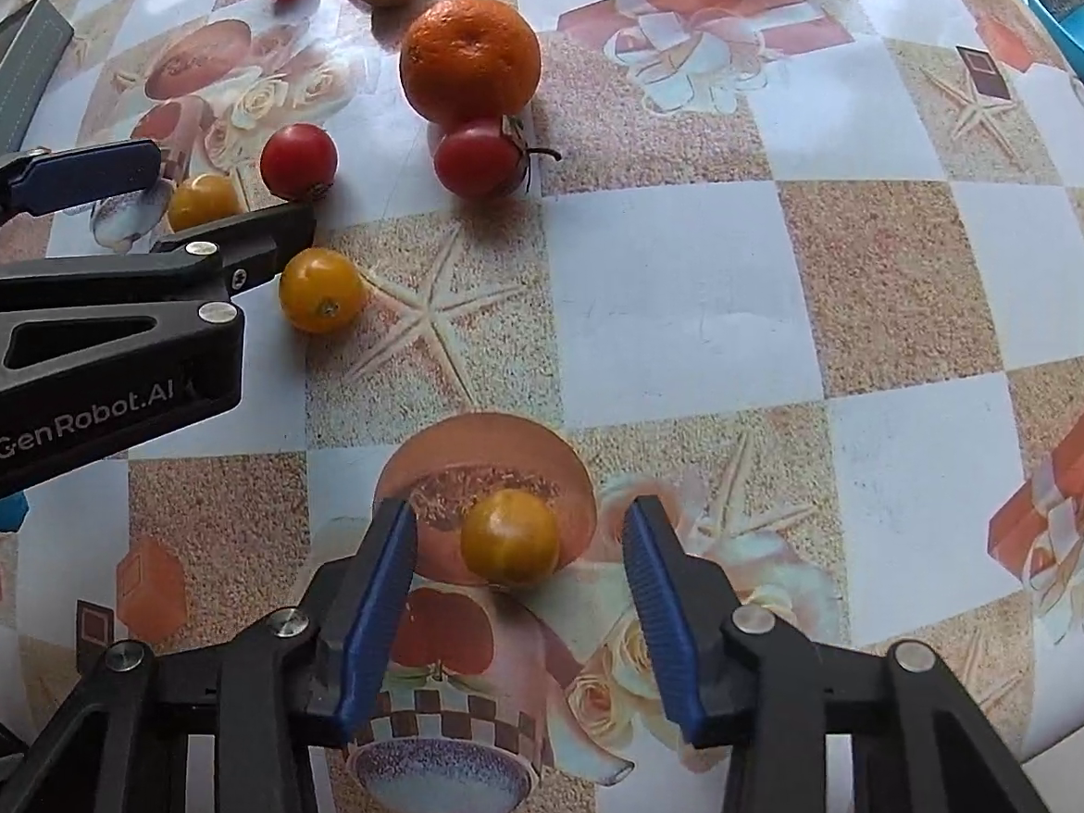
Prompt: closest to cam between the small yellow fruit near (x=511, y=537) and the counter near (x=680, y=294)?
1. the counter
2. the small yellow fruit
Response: 2

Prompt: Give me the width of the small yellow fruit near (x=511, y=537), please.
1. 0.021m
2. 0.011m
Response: 1

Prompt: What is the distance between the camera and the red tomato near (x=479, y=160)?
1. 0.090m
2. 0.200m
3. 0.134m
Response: 3

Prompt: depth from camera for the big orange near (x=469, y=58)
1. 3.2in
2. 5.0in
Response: 2

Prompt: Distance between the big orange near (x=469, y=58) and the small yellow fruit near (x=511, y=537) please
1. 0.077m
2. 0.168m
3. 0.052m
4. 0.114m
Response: 4

